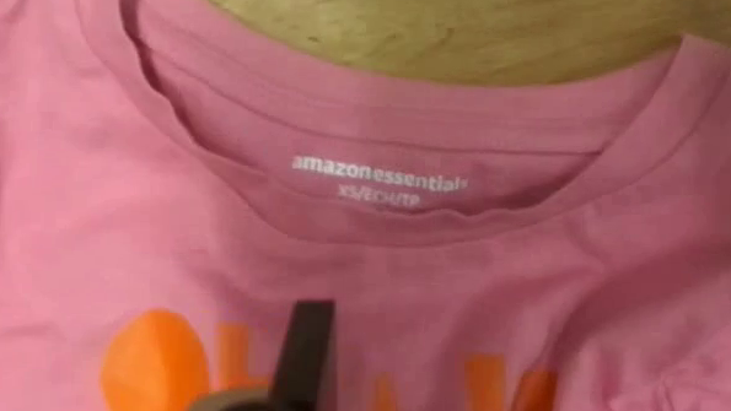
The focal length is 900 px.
Question: What's the z-distance of pixel [581, 76] from the camera?
A) 13.2 inches
B) 9.2 inches
Answer: B

Question: What's the camera's distance to pixel [530, 169]?
A) 9.2 inches
B) 14.6 inches
C) 23.2 inches
Answer: A

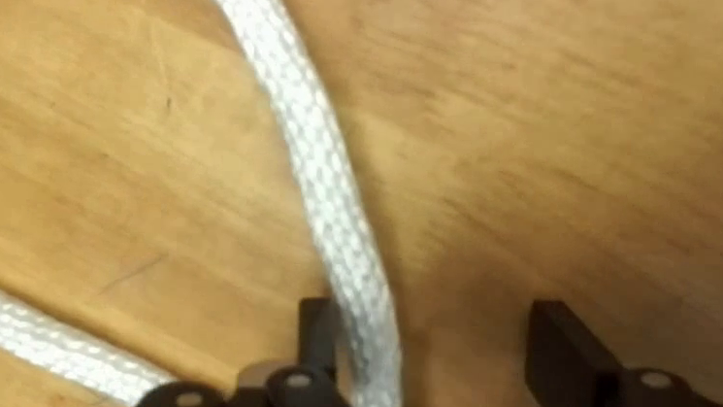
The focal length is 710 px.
Question: What's the z-distance of pixel [16, 100] from the camera?
A) 13.7 inches
B) 7.3 inches
Answer: B

Question: What's the camera's distance to the wooden table @ [49, 134]?
A) 3.4 inches
B) 7.3 inches
C) 2.3 inches
D) 4.9 inches
Answer: B

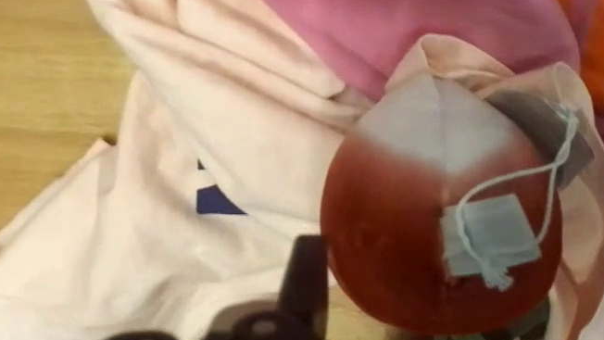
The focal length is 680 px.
Question: What's the z-distance of pixel [498, 296] from the camera?
A) 7.3 inches
B) 3.4 inches
Answer: A

Question: What's the camera's distance to the radish @ [404, 226]?
A) 10.7 inches
B) 5.0 inches
C) 7.3 inches
D) 15.8 inches
Answer: C

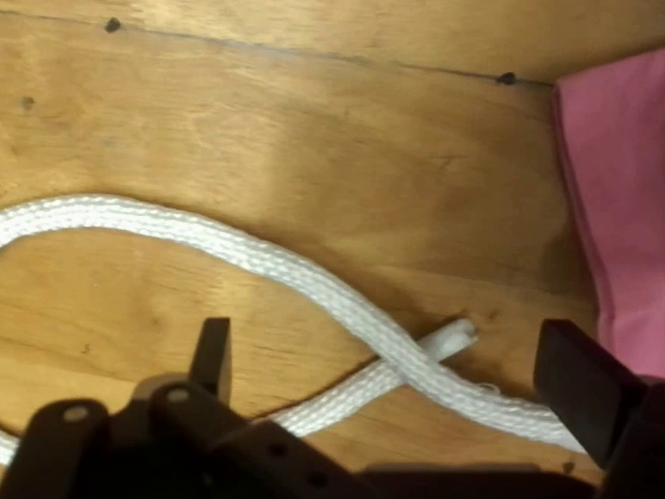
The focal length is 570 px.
Question: What's the z-distance of pixel [40, 228] from the camera?
A) 9.0 inches
B) 19.1 inches
Answer: A

Question: What's the camera's distance to pixel [170, 94]?
A) 8.4 inches
B) 4.3 inches
Answer: A

